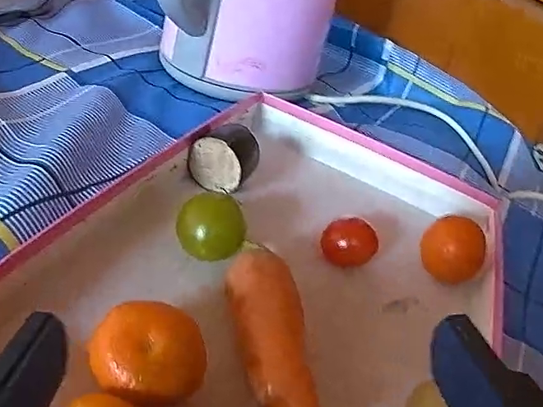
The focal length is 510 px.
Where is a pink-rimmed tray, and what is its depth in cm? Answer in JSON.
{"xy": [310, 130], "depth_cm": 35.6}
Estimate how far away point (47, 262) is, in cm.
19.4
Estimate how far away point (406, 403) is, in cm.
19.7
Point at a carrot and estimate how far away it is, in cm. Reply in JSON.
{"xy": [276, 342], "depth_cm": 18.3}
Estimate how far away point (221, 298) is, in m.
0.226
